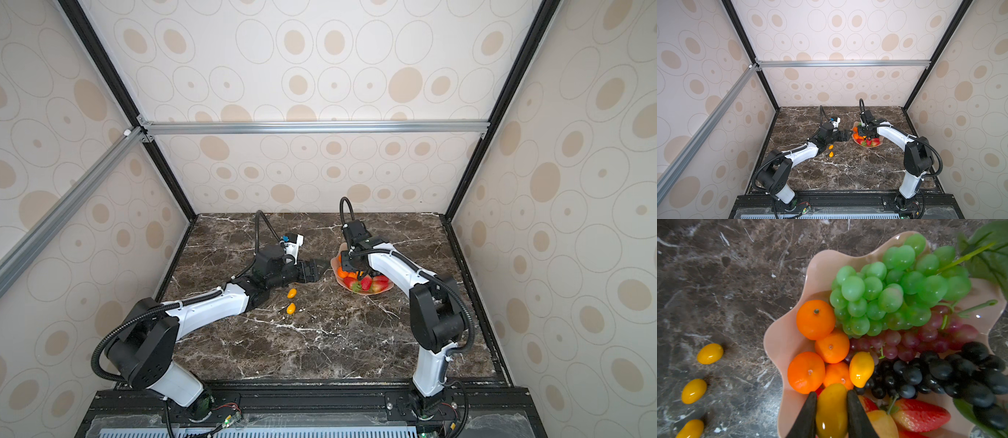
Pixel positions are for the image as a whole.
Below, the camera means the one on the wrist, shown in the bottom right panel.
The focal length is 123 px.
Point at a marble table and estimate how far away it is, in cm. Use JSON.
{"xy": [733, 276], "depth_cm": 20.4}
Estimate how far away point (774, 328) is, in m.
0.13
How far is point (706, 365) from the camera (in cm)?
20.3
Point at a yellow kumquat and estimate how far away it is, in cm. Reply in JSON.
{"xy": [831, 414], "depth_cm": 7.8}
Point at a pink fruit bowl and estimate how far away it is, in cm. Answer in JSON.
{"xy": [786, 340], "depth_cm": 14.1}
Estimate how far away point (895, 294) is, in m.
0.09
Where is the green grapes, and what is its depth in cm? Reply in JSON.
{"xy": [894, 291], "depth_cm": 9.4}
